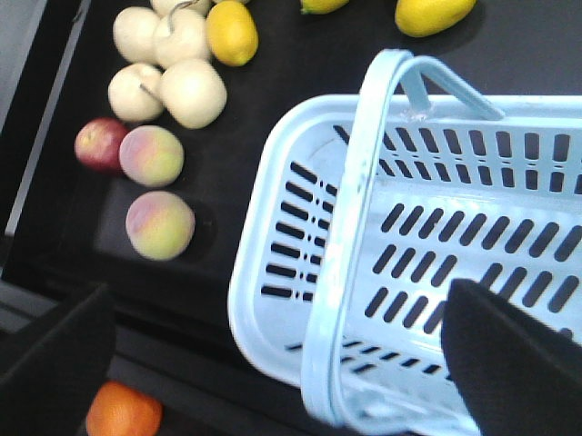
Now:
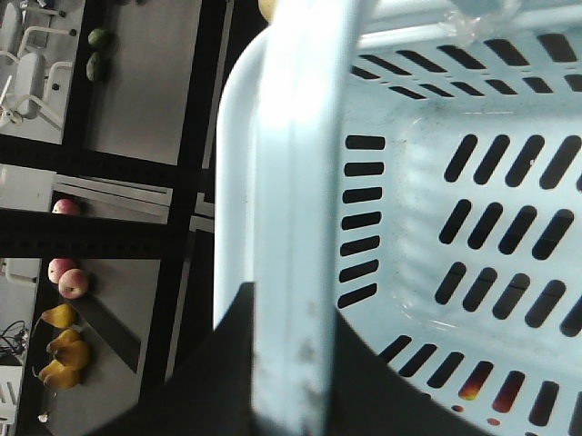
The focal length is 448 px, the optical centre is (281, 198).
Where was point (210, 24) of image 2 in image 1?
[48, 46]
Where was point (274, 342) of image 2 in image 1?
moved
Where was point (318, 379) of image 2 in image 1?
moved
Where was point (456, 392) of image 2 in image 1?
out of view
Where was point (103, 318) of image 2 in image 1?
out of view
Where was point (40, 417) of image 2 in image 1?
out of view
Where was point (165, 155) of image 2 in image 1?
out of view
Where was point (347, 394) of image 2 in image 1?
on the gripper
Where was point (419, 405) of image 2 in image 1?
on the gripper
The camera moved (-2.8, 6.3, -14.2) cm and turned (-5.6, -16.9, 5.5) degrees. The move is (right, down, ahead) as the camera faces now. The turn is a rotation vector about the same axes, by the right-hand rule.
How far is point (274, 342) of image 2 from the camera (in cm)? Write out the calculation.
In image 1: it moved, so can't triangulate
Depth ≈ 7.9 cm
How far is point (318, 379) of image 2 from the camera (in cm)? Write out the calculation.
In image 1: it moved, so can't triangulate
Depth ≈ 7.6 cm
